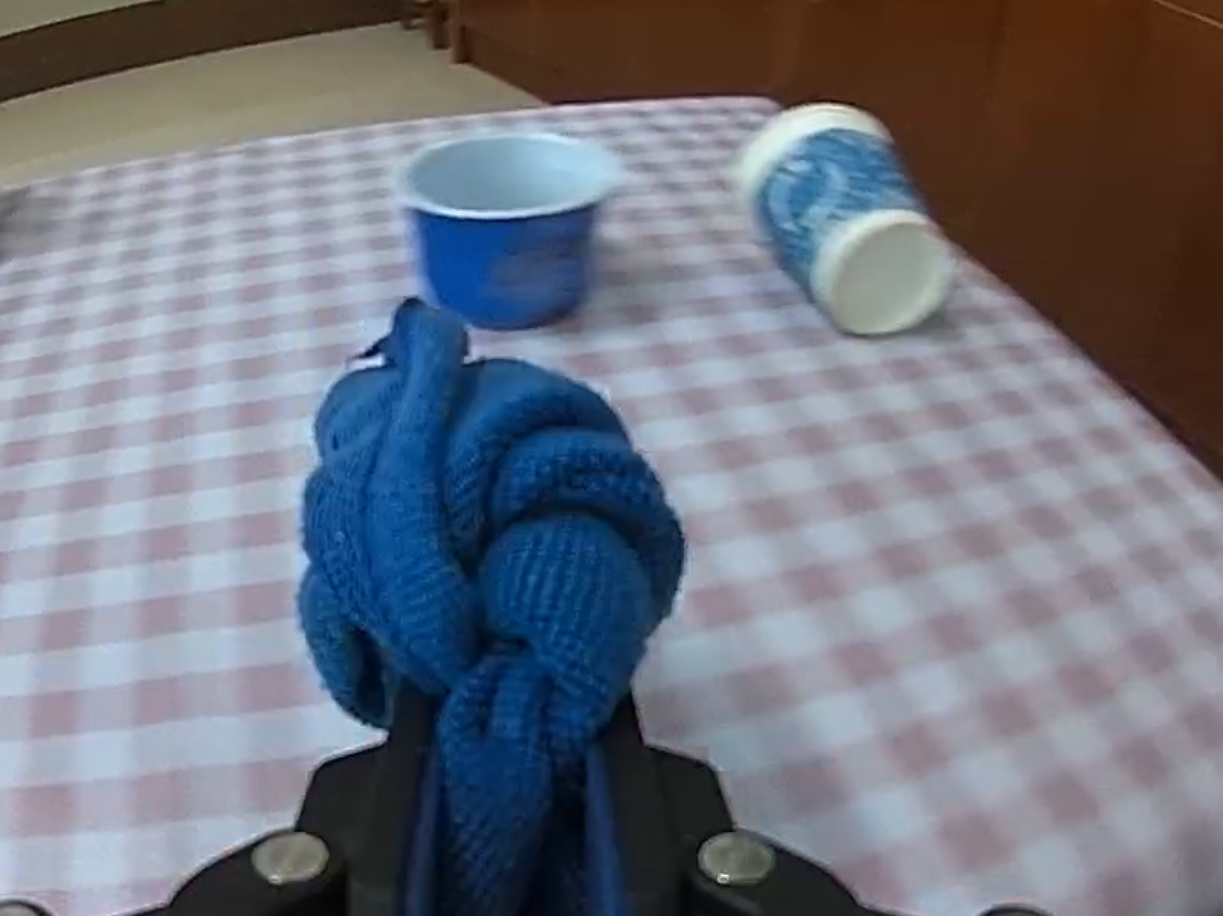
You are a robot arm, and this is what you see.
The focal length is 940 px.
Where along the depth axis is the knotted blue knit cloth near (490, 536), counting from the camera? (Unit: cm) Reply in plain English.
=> The knotted blue knit cloth near (490, 536) lies at roughly 10.4 centimetres from the camera.
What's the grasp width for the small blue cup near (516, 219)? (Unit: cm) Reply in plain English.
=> To fit around the small blue cup near (516, 219), the fingers should spread 6.3 centimetres.
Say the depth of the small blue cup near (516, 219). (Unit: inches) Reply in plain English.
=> Seen from the camera, the small blue cup near (516, 219) lies at a depth of 12.2 inches.
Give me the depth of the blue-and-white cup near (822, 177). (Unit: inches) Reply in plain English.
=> The distance from the camera to the blue-and-white cup near (822, 177) is 13.1 inches.
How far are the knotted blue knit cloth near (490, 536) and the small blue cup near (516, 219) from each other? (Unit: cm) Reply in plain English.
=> distance from the knotted blue knit cloth near (490, 536) to the small blue cup near (516, 219) is roughly 22.4 centimetres
